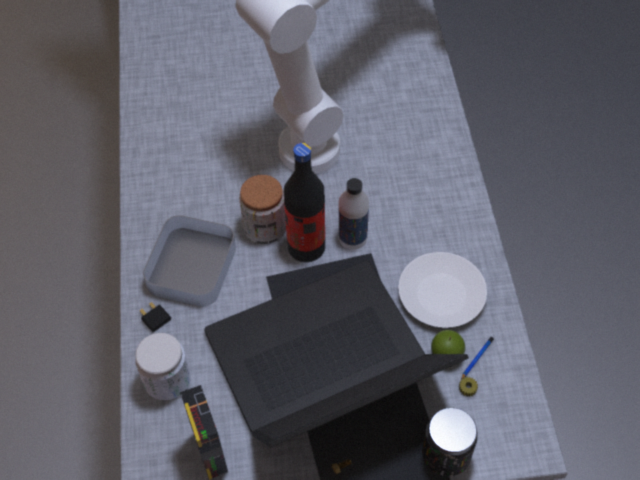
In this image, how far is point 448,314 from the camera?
5.761 ft

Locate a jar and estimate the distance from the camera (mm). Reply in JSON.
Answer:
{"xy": [262, 209], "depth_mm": 1760}

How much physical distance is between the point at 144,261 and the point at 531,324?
1242mm

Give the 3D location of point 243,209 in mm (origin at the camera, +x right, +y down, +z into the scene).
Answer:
(-147, -59, 1783)

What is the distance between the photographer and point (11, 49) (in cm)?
326.7

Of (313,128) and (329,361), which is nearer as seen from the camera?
(329,361)

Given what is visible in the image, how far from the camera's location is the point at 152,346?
160.9 cm

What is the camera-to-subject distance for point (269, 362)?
169.2 centimetres

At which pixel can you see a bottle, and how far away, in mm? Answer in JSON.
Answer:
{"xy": [304, 209], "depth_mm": 1685}

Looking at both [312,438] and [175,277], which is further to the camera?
[175,277]

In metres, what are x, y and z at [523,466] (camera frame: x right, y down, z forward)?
(0.349, 0.389, 1.590)

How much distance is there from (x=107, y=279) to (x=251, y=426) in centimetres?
122.6

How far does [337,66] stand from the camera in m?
2.134

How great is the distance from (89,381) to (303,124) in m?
1.112

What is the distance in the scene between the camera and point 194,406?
4.841ft

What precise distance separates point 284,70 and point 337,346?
0.519 m

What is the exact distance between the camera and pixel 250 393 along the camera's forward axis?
165.9 cm

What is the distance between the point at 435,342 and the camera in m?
1.673

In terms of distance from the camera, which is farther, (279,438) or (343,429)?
(343,429)
